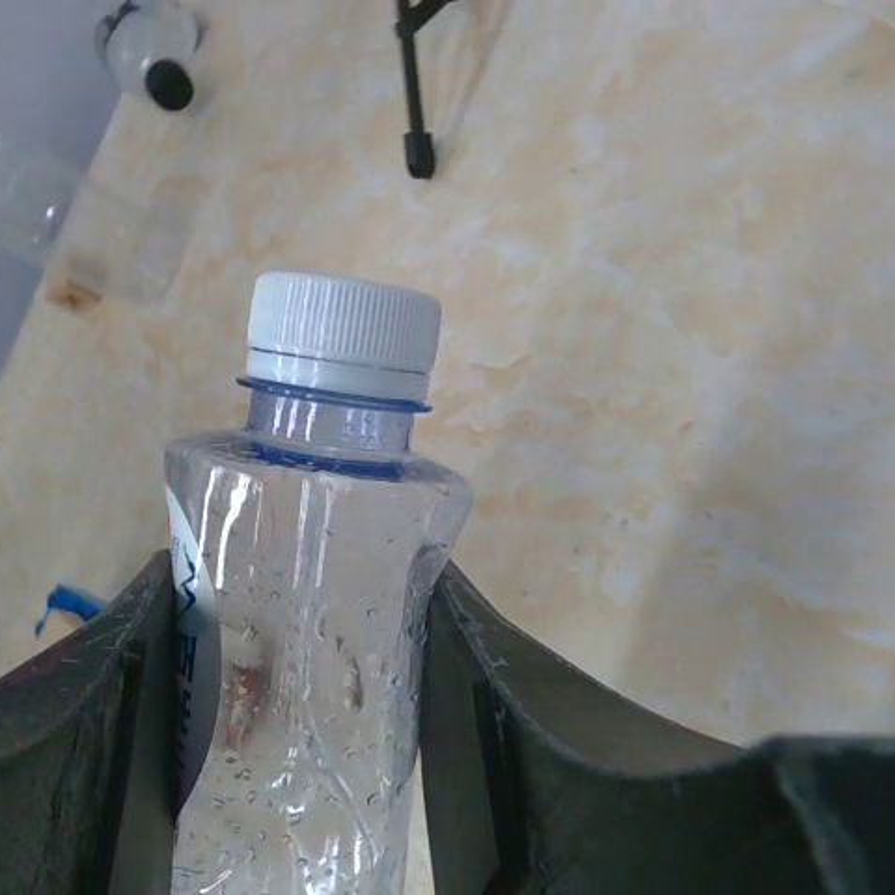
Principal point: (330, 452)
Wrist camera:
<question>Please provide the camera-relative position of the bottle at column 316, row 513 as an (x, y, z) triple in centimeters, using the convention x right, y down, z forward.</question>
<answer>(-0.2, 0.8, 11.3)</answer>
